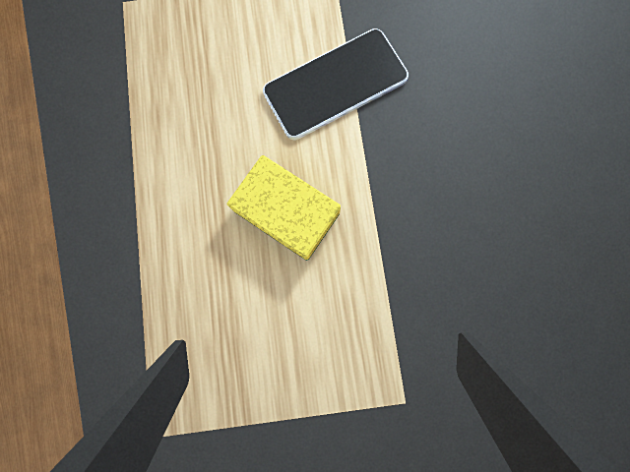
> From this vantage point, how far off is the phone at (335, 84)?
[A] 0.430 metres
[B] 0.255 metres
A
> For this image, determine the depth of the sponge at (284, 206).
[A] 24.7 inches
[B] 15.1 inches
B
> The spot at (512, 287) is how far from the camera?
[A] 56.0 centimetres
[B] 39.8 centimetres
B
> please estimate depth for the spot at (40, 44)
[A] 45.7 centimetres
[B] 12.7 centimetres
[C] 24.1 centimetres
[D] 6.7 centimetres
A
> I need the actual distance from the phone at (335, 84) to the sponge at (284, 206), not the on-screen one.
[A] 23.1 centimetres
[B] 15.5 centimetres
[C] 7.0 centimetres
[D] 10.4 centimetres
B
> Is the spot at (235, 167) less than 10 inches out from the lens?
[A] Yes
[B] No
B
